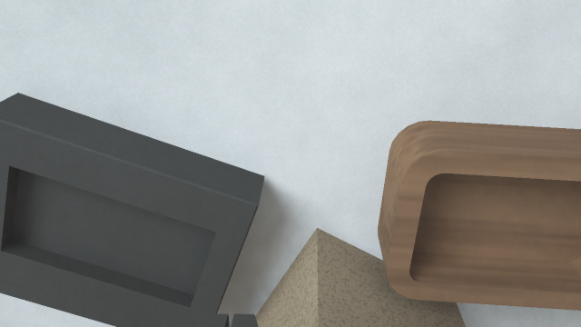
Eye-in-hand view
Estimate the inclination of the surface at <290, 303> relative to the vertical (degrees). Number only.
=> 0
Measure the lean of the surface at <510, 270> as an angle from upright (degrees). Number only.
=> 0
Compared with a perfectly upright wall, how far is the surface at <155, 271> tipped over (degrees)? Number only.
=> 90
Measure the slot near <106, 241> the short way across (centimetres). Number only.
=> 3.2
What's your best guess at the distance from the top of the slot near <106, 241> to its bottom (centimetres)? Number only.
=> 0.6
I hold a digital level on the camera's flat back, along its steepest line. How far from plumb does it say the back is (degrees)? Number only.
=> 64
